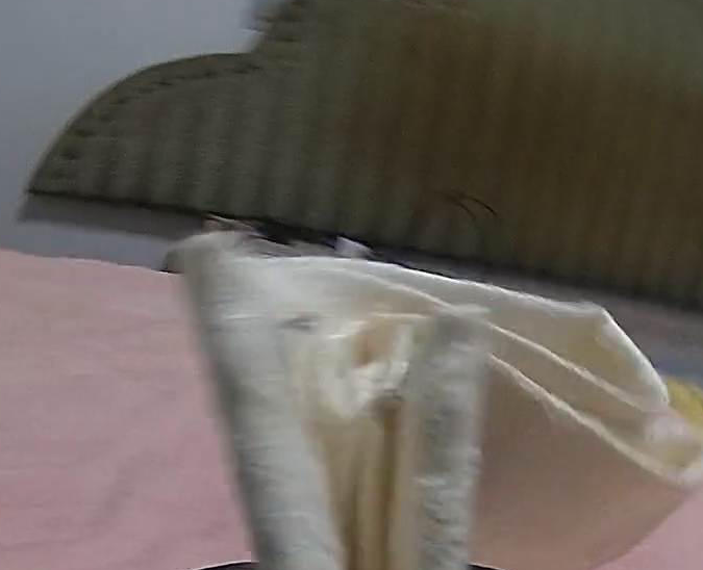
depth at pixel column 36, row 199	1.50 m
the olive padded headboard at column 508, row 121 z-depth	1.51 m
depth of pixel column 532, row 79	1.50 m
